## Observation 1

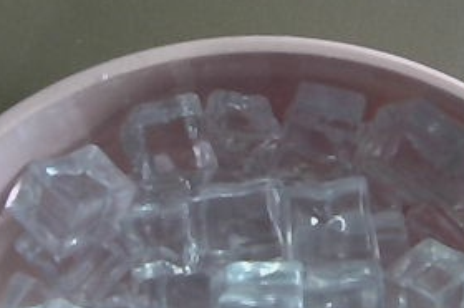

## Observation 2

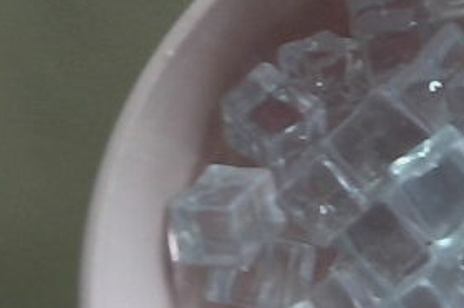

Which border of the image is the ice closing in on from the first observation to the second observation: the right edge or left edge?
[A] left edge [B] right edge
B
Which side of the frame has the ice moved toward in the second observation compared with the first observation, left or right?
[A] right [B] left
A
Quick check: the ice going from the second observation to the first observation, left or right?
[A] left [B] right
A
